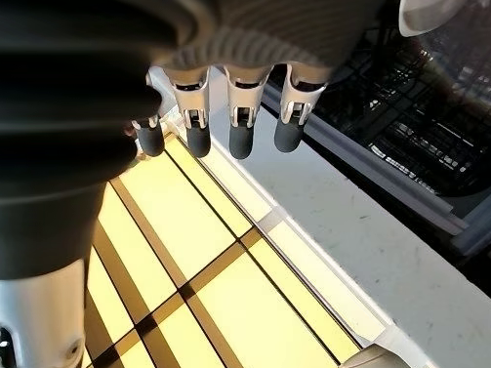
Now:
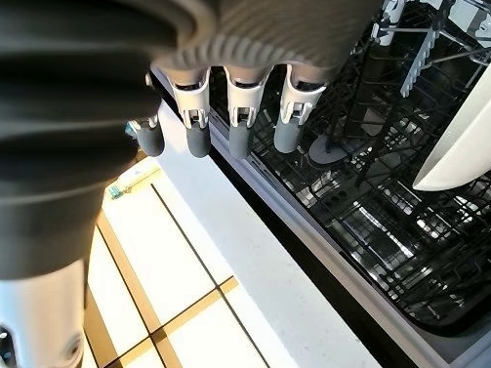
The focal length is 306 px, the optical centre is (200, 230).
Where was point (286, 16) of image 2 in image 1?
on the gripper
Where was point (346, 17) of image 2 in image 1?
on the gripper
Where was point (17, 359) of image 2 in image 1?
on the gripper
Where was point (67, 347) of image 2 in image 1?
on the gripper
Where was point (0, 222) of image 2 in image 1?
on the gripper
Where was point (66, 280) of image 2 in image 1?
on the gripper
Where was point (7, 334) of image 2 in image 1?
on the gripper
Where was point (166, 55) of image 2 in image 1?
on the gripper
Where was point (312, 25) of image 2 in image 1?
on the gripper
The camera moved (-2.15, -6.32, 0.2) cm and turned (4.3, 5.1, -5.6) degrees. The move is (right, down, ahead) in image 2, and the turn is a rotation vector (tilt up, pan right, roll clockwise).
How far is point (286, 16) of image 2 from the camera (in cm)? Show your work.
In image 1: it moves with the camera, so can't triangulate
Estimated depth ≈ 6.8 cm
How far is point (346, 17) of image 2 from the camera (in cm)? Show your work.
In image 1: it moves with the camera, so can't triangulate
Estimated depth ≈ 7.1 cm
